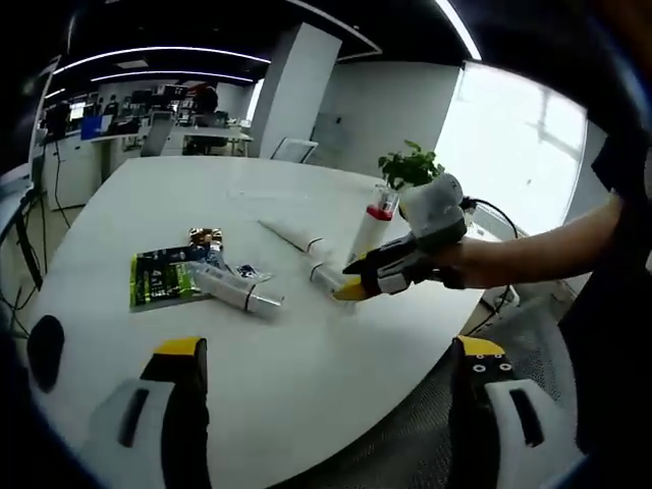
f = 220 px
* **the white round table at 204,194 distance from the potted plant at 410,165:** 92 centimeters
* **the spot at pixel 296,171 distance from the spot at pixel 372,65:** 315 centimeters
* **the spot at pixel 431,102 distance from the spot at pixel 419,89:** 30 centimeters
